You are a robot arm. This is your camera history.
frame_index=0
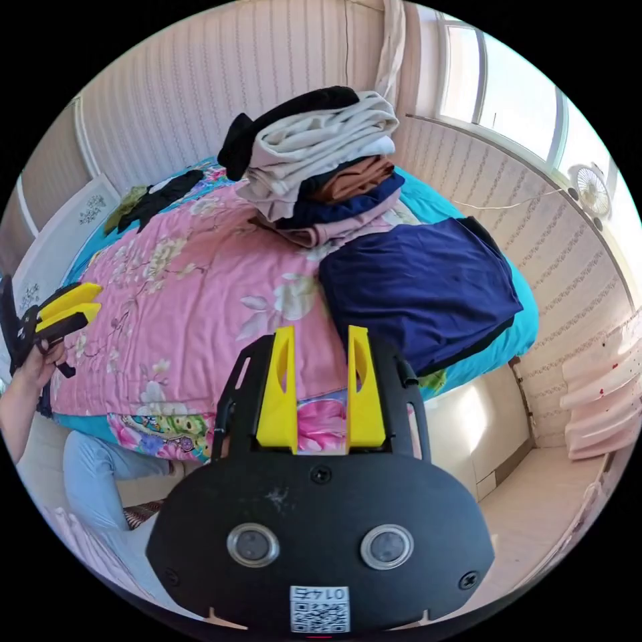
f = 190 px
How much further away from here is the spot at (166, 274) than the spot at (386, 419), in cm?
28.8 cm

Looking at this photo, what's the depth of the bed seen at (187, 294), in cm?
31.2 cm

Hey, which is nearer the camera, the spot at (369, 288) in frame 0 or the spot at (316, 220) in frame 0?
the spot at (369, 288) in frame 0

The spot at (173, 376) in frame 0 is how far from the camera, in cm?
24.4 cm

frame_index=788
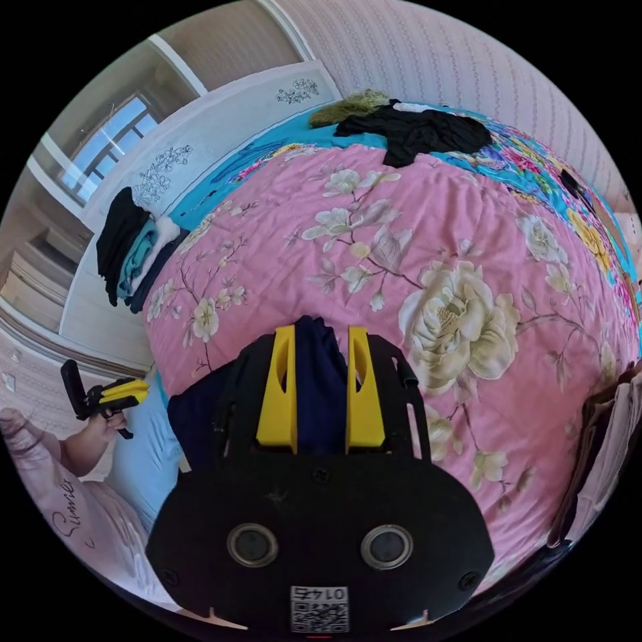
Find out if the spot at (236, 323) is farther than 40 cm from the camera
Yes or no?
no

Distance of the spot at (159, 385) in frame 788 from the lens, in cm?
34.3 cm

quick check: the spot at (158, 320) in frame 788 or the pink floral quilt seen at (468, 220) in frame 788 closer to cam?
the pink floral quilt seen at (468, 220) in frame 788

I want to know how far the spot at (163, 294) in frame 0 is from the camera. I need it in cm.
31.7 cm

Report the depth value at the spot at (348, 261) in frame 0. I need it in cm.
27.6 cm

